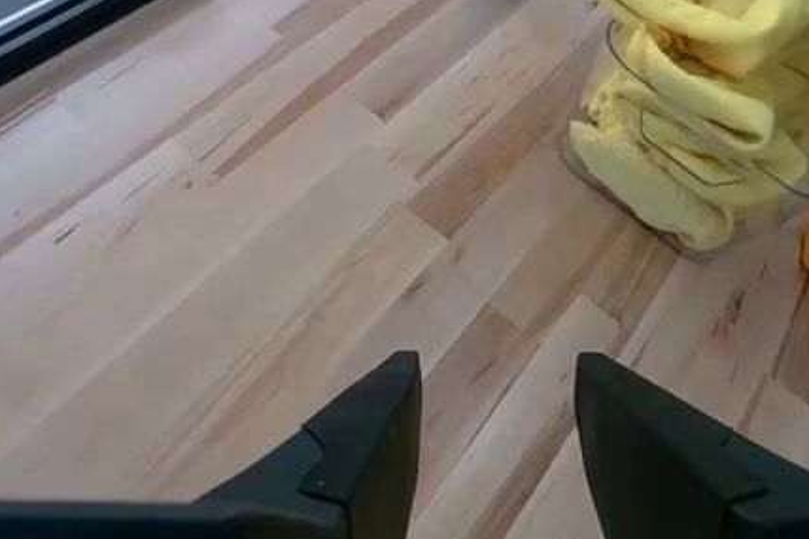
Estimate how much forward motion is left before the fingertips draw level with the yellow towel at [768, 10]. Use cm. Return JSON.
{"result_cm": 29.5}
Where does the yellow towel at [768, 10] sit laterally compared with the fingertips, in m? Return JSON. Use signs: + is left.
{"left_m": -0.176}
